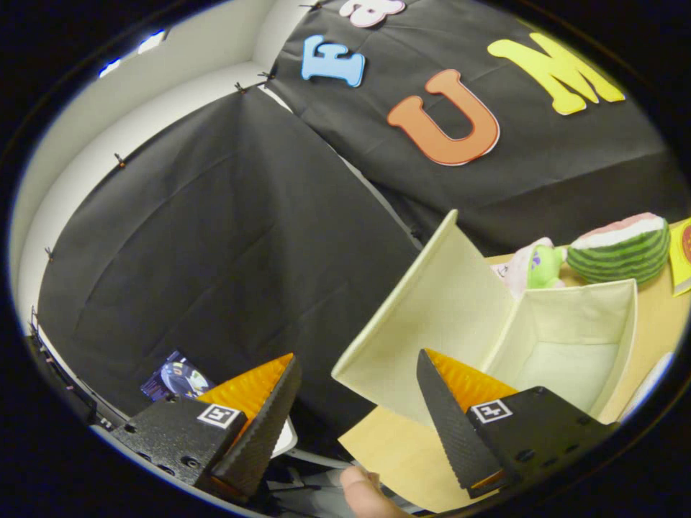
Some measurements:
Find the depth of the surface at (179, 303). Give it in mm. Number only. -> 724
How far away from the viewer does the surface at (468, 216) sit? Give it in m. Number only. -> 0.682
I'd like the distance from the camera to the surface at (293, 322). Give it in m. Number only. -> 0.860
